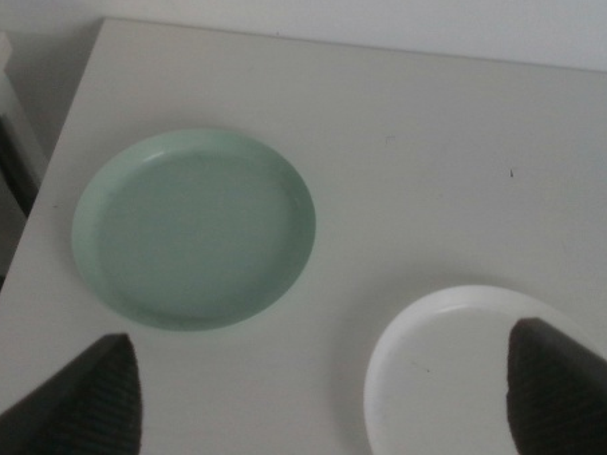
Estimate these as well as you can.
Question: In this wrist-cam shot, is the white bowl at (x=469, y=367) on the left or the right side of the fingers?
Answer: right

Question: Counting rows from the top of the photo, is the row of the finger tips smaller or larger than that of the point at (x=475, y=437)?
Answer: smaller

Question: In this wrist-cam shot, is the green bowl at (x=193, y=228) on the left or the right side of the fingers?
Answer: left

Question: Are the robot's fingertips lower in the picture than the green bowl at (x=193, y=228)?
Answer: yes

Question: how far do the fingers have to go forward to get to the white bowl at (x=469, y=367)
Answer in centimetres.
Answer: about 26.6 cm

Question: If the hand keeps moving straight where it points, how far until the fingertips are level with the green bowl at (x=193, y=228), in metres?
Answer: about 0.349 m

